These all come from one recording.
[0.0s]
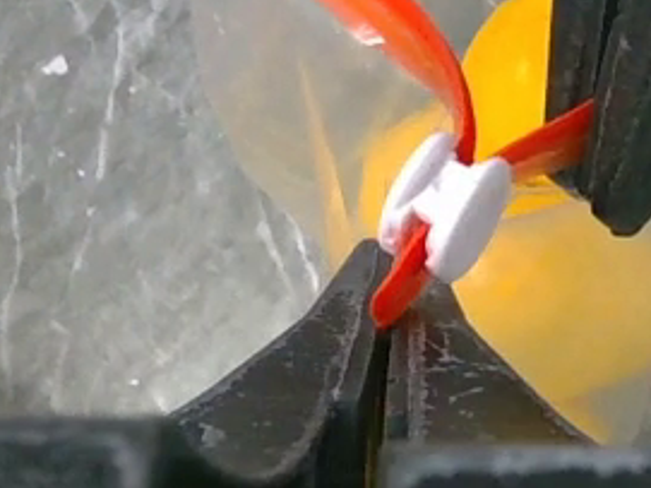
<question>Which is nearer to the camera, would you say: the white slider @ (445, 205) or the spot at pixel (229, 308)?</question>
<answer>The white slider @ (445, 205)</answer>
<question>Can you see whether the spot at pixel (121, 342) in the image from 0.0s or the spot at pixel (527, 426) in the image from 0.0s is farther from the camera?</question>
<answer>The spot at pixel (121, 342) in the image from 0.0s</answer>
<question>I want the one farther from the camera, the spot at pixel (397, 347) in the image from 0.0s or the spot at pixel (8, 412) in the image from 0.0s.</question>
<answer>The spot at pixel (8, 412) in the image from 0.0s</answer>
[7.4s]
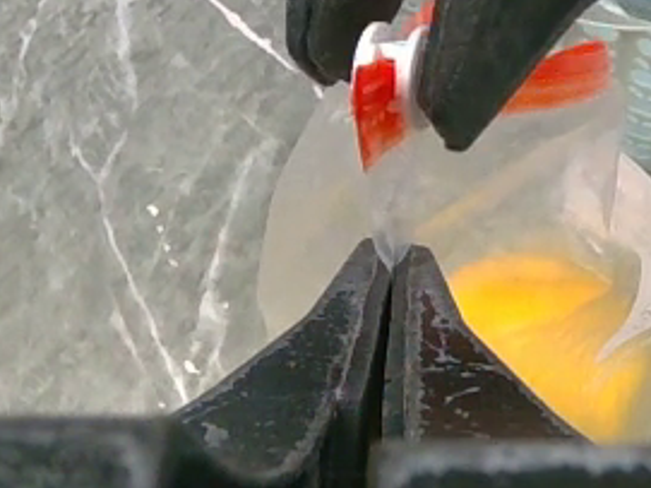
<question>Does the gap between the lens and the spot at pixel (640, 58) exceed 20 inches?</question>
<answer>No</answer>
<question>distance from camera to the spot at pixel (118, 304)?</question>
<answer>18.0 inches</answer>
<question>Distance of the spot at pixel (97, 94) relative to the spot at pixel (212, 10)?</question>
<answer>3.0 inches</answer>
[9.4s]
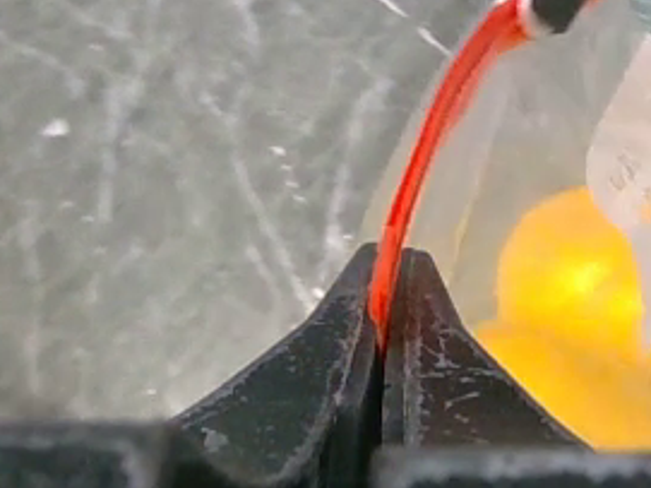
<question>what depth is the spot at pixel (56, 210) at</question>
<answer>21.0 inches</answer>
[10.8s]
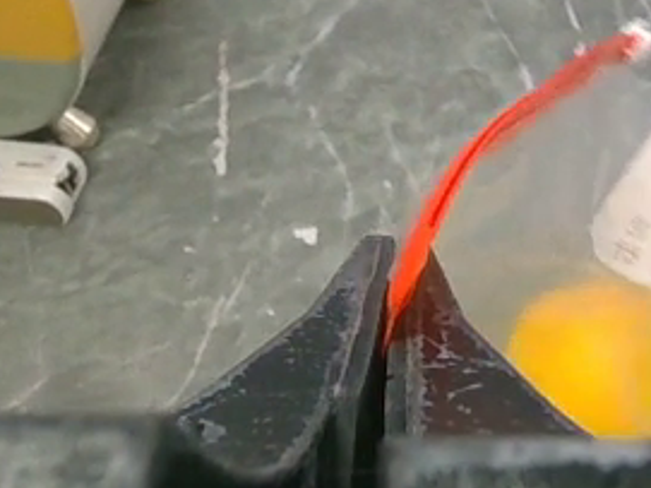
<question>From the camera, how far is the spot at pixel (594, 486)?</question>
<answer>1.3 inches</answer>
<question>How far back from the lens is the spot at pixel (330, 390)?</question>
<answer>3.5 inches</answer>
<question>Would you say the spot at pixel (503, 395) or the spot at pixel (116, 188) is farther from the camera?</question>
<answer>The spot at pixel (116, 188)</answer>
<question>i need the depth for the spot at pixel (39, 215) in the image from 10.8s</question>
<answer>20.5 inches</answer>
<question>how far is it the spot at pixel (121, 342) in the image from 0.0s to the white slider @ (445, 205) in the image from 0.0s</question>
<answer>13.1 inches</answer>
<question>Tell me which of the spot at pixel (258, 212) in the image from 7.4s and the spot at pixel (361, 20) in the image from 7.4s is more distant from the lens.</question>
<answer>The spot at pixel (258, 212) in the image from 7.4s</answer>
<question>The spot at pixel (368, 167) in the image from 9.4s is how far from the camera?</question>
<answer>19.2 inches</answer>
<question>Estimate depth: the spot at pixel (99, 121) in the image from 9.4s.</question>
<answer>21.4 inches</answer>
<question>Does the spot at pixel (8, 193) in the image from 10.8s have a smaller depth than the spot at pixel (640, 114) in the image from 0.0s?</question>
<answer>No</answer>
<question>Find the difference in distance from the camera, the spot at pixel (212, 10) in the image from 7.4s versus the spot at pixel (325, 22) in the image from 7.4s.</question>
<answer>14.9 inches</answer>
